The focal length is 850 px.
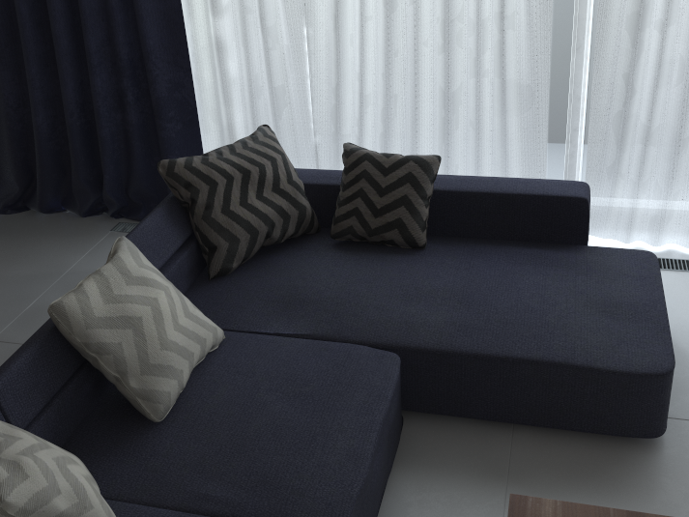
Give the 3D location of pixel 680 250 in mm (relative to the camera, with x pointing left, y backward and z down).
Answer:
(-1534, -3968, -38)

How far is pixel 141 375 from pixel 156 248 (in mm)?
712

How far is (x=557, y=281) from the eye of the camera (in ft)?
10.3

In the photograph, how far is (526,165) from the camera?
13.2ft

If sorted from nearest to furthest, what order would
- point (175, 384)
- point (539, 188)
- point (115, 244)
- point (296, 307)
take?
point (175, 384) → point (115, 244) → point (296, 307) → point (539, 188)

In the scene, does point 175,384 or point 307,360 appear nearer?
point 175,384

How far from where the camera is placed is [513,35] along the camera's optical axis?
12.3 feet

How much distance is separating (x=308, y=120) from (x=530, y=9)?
1166 millimetres

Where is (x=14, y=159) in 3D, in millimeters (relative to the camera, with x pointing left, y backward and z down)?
(1816, -4602, -541)

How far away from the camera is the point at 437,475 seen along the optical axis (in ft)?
8.99

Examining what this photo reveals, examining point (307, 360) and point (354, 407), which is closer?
point (354, 407)

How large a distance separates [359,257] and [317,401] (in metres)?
0.89

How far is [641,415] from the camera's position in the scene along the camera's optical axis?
275 cm

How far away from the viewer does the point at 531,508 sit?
7.00 feet

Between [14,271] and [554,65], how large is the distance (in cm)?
274

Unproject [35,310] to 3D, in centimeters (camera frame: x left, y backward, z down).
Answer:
(138, -377, 23)

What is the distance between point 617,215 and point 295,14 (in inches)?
69.3

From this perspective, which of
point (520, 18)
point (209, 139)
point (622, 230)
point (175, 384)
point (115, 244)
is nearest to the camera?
point (175, 384)

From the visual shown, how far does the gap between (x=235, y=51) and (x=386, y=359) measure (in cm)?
200

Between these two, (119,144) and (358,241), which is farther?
(119,144)

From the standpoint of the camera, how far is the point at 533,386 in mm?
2797

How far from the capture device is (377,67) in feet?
13.1

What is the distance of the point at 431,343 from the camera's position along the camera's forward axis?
2849 mm
